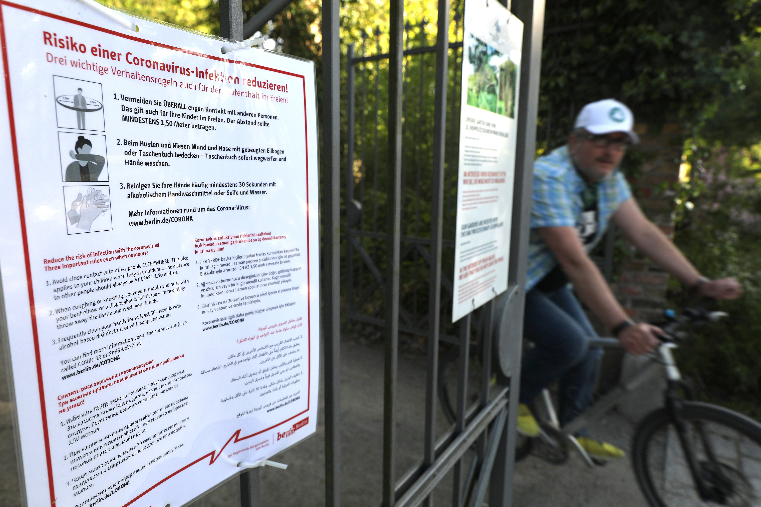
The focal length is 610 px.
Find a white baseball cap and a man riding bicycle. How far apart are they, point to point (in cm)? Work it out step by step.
White baseball cap: at (606, 118), depth ~ 191.7 cm
Man riding bicycle: at (566, 263), depth ~ 182.3 cm
Offset in the image plane ~ 47.8 cm
Depth offset = 191.7 - 182.3 = 9.4 cm
Distance = sqrt(offset in the image plane**2 + depth offset**2) = sqrt(47.8**2 + 9.4**2) = 48.7 cm
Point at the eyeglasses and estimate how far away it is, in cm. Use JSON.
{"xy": [607, 141], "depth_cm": 192.0}
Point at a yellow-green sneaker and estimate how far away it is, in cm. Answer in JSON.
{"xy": [600, 448], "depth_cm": 216.6}
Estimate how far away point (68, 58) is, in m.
0.701
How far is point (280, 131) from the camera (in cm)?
85.3
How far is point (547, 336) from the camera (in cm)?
197.2
